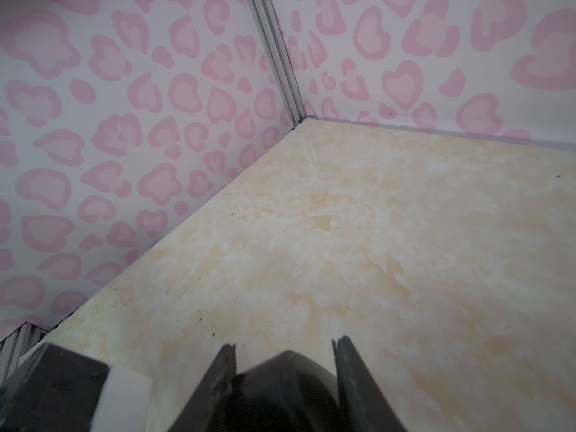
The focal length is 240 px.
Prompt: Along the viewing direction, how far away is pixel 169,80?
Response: roughly 18.7 inches

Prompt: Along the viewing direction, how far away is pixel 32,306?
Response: roughly 18.2 inches

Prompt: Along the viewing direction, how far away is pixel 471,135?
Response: roughly 14.5 inches

